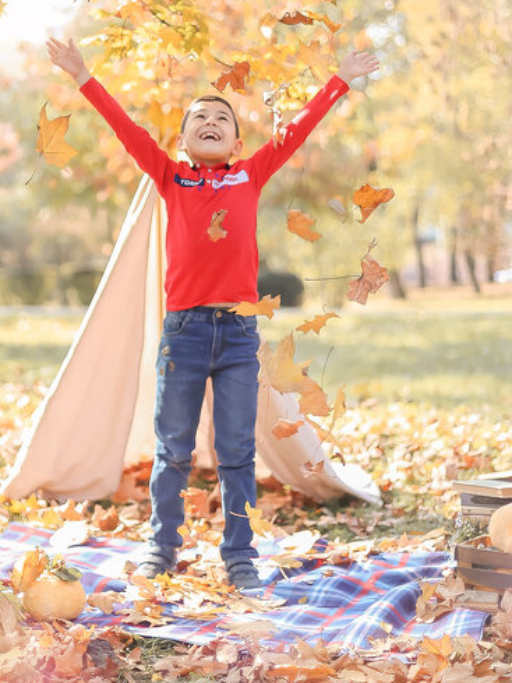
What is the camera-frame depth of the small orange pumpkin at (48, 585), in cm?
415.6
